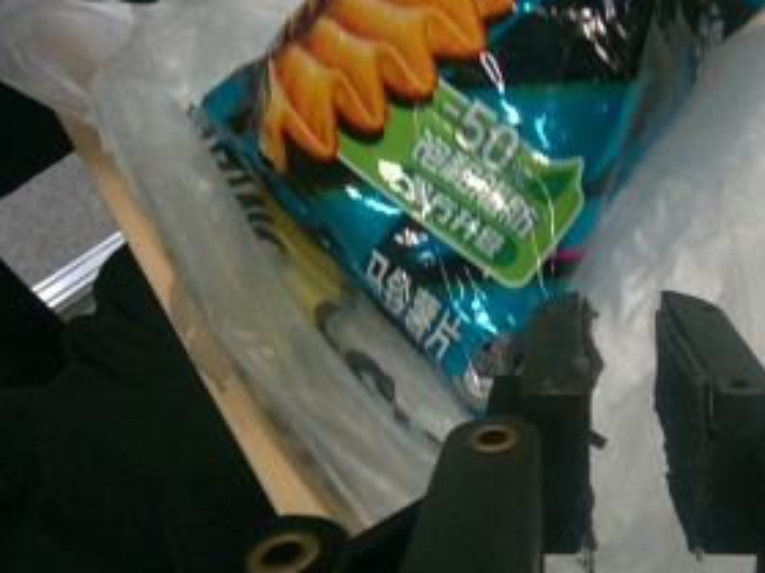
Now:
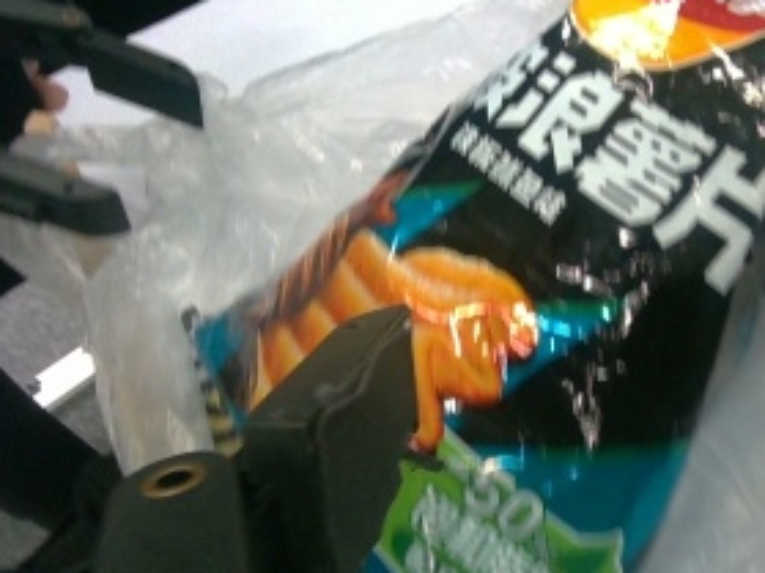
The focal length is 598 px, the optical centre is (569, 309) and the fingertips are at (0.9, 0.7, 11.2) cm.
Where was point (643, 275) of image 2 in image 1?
out of view
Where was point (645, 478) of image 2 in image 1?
[603, 109]
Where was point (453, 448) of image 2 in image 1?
[446, 95]
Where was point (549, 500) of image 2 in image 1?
[524, 132]
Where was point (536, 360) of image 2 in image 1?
[512, 16]
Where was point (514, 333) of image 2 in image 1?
out of view
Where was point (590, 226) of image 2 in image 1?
out of view
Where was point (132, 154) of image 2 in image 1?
out of view
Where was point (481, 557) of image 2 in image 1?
[469, 185]
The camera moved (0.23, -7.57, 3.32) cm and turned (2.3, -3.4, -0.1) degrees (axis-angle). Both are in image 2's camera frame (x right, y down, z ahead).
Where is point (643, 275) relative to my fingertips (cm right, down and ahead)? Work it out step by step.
Match in image 1: out of view, so can't triangulate
Estimated depth ≈ 11.7 cm
Right of the camera = (x - centre x) × depth / focal length = (643 - 569) × 11.7 / 598 = 1.4 cm
Down from the camera = (y - centre y) × depth / focal length = (275 - 309) × 11.7 / 598 = -0.7 cm
Offset = (right, down, depth) - fingertips = (1.4, -0.7, 11.7) - (0.9, 0.7, 11.2) = (0.5, -1.4, 0.5) cm
Between the fingers? maybe
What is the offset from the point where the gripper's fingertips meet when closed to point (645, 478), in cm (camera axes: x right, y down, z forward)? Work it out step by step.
Match in image 1: (603, 109)
Lens distortion: small
Without the rotation = (603, 109) rotated by (-2.3, 3.4, 0.1) degrees = (638, 134)
Parallax in y = 134 - 478 = -344 px
Pixels from centre = 134 - 309 = -175 px
Depth = (focal length × move down - pixels from centre × move ahead) / parallax = (598 × (-7.57) - (-175) × 3.32) / (-344) = (-4526.86 - (-581)) / (-344) = -3945.86 / (-344) = 11.5 cm
Right of the camera = (x - centre x) × depth / focal length = (645 - 569) × 11.5 / 598 = 1.5 cm
Down from the camera = (y - centre y) × depth / focal length = (478 - 309) × 11.5 / 598 = 3.2 cm
Offset = (right, down, depth) - fingertips = (1.5, 3.2, 11.5) - (0.9, 0.7, 11.2) = (0.6, 2.5, 0.3) cm
Between the fingers? no
